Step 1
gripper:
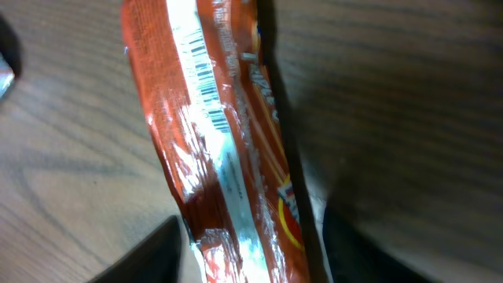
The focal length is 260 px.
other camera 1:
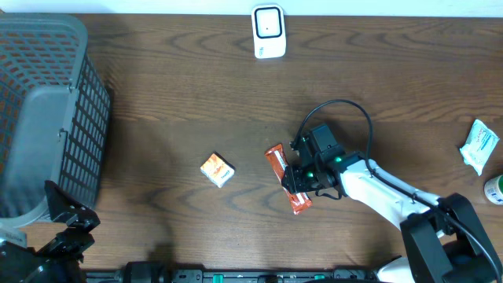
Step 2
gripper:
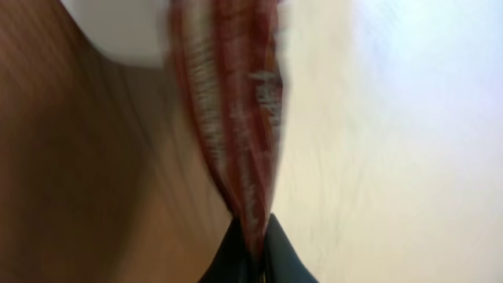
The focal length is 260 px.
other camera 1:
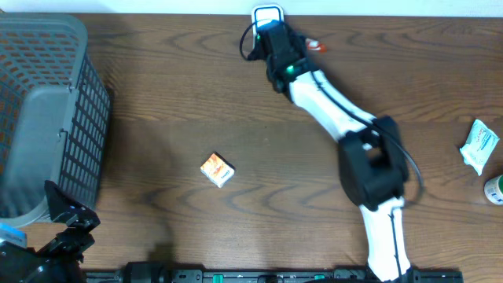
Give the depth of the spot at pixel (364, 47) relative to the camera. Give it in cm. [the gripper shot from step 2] About 21.3 centimeters
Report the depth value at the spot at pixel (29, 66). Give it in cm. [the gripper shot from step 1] About 13.2 centimeters
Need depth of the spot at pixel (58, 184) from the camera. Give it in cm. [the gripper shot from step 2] About 16.9 centimeters
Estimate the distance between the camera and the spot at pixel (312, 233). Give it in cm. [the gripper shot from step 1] About 9.8 centimeters
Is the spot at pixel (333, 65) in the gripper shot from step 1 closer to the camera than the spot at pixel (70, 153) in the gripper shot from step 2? Yes
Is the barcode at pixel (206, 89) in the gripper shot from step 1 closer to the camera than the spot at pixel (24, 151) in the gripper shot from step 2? Yes
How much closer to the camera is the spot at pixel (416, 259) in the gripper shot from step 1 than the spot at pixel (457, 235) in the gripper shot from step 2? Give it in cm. 21.0 centimeters
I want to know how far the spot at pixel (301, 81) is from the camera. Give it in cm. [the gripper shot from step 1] About 8.5 centimeters
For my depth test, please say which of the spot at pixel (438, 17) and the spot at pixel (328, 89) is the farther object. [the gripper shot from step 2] The spot at pixel (328, 89)
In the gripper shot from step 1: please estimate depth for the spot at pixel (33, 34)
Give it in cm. About 12.4 centimeters
